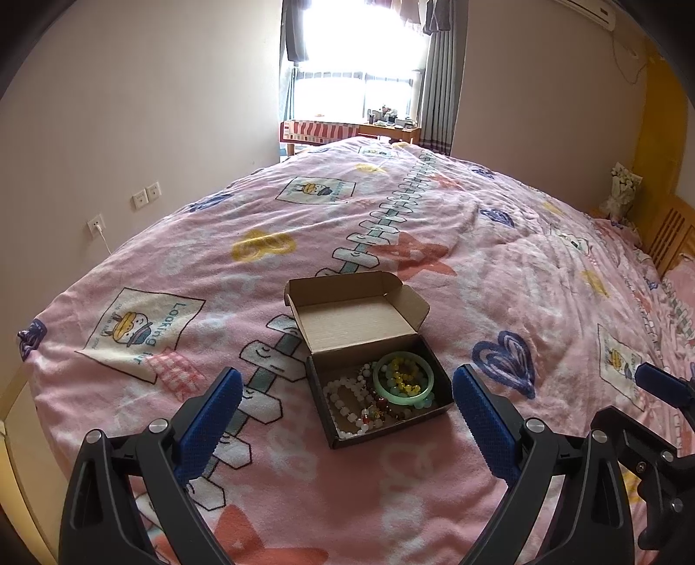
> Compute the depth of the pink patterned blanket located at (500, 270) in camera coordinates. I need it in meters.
approximately 0.505 meters
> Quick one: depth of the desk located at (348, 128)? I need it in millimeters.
approximately 1817 millimeters
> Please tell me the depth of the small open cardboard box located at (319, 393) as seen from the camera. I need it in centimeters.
approximately 26.1 centimeters
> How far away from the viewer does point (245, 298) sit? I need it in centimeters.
approximately 38.9 centimeters
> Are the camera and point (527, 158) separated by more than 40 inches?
yes
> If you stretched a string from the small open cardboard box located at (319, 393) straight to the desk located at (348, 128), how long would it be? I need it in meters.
approximately 2.129 meters
